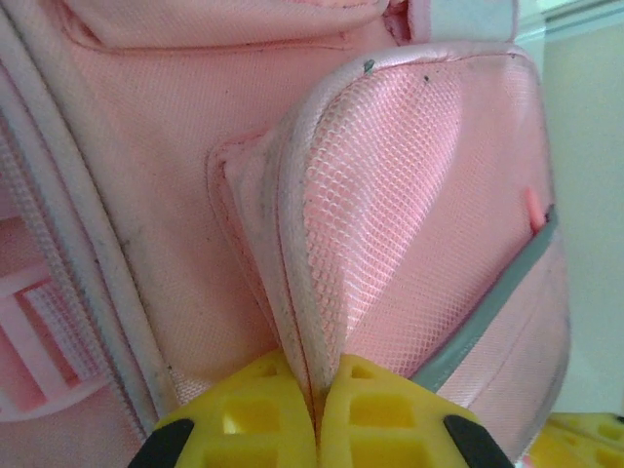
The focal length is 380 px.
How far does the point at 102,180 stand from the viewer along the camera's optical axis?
0.077m

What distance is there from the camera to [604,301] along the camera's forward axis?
0.587 m

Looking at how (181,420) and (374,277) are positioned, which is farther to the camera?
(374,277)

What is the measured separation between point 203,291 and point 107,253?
0.024 m

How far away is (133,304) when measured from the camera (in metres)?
0.080

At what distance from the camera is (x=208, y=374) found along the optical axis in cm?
9.2

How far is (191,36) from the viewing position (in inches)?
3.68

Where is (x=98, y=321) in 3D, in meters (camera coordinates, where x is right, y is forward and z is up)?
(-0.044, 0.079, -0.019)

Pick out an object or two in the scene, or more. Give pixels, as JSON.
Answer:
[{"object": "mesh side pocket", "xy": [380, 224]}]

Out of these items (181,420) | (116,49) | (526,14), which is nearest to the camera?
(181,420)

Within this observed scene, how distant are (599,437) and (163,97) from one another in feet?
0.709

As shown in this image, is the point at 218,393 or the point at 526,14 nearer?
the point at 218,393

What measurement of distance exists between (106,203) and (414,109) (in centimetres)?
8.1

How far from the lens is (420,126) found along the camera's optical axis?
0.108 m

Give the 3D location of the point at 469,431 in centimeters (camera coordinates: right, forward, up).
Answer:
(2.4, 5.9, -3.1)

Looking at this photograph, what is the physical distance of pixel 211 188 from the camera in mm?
96

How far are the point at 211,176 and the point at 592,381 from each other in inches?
28.13

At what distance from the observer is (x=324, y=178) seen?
0.081m
